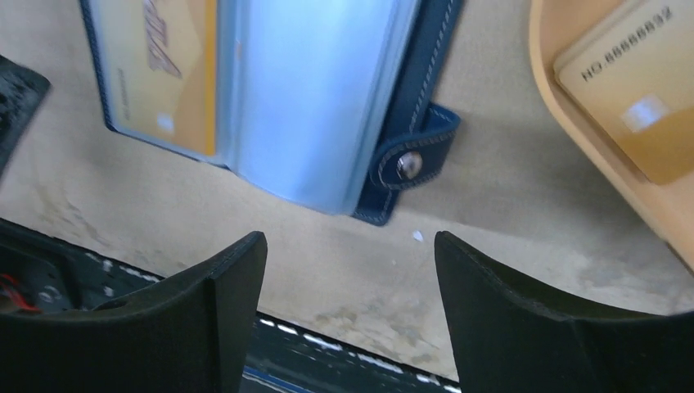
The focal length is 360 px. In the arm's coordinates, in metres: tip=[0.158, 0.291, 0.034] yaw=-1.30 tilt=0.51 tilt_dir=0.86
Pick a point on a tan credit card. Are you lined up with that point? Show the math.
Tan credit card: at (157, 33)
Spot straight below the gripper: (364, 212)
Error right in the image ≈ -0.088 m
Error up in the image ≈ 0.077 m
Image right, in the arm's axes = (cos(yaw), sin(yaw)) = (cos(-1.30), sin(-1.30)) = (0.267, -0.964)
Image up, in the arm's axes = (-sin(yaw), cos(yaw)) = (0.964, 0.267)
Move = error right · image right + error up · image up = -0.088 · (0.267, -0.964) + 0.077 · (0.964, 0.267) = (0.051, 0.105) m
New position = tip + move = (0.158, 0.291) + (0.051, 0.105) = (0.209, 0.396) m
Distance to move = √(0.051² + 0.105²) = 0.117 m
Lined up (within 0.02 m)? 0.117 ≥ 0.02, so no
